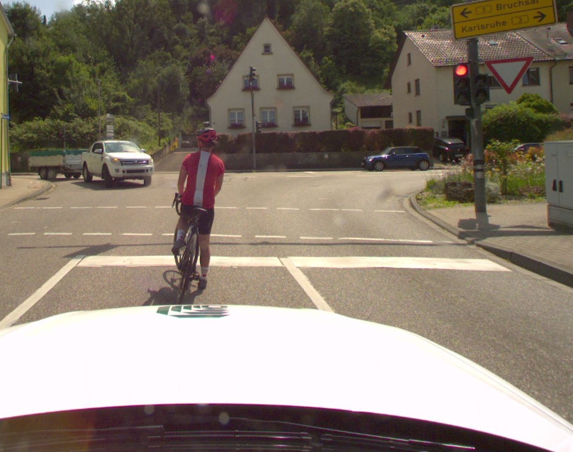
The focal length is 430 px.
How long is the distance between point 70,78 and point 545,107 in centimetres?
3820

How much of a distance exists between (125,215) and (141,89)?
4798 cm

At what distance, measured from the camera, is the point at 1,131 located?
13.9 m

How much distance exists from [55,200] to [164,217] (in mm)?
4888

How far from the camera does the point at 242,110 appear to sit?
34215 millimetres

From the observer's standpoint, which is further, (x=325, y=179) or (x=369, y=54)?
(x=369, y=54)

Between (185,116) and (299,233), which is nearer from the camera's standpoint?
(299,233)

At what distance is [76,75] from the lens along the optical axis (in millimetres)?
37412

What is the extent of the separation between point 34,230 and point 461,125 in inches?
1381

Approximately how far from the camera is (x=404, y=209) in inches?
429

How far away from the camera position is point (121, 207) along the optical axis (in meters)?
10.2

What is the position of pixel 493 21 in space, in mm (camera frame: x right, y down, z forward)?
(4171, -4205, 9531)

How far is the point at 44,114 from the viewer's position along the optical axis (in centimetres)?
3633

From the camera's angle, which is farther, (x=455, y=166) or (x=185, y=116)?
(x=185, y=116)

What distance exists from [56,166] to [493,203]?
59.8 feet

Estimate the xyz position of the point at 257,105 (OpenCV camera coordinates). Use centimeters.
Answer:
(-233, -942, 3415)

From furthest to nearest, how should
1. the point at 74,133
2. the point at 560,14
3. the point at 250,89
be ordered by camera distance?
the point at 250,89
the point at 74,133
the point at 560,14

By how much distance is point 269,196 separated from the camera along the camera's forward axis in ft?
41.7

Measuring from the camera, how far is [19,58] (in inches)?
1365

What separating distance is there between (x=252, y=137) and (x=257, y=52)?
29.0 feet

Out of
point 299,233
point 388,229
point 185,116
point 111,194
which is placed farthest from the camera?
point 185,116

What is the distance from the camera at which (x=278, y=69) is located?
111 feet

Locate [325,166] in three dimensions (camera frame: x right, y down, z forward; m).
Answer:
(2.38, -3.97, 30.01)
